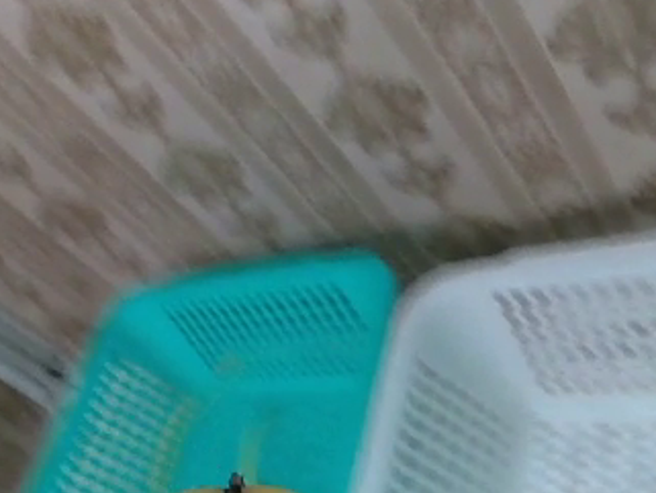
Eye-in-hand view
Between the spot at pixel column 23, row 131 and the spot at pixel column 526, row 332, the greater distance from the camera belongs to the spot at pixel column 23, row 131.
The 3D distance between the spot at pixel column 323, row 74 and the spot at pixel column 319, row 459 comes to 10.4 inches.
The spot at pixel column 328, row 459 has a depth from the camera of 22.0 inches.
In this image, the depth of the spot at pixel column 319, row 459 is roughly 22.2 inches.
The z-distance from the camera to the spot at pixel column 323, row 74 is 18.8 inches.
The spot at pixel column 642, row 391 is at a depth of 18.2 inches.
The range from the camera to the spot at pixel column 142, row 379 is 24.6 inches.
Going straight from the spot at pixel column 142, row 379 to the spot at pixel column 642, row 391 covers 14.1 inches.
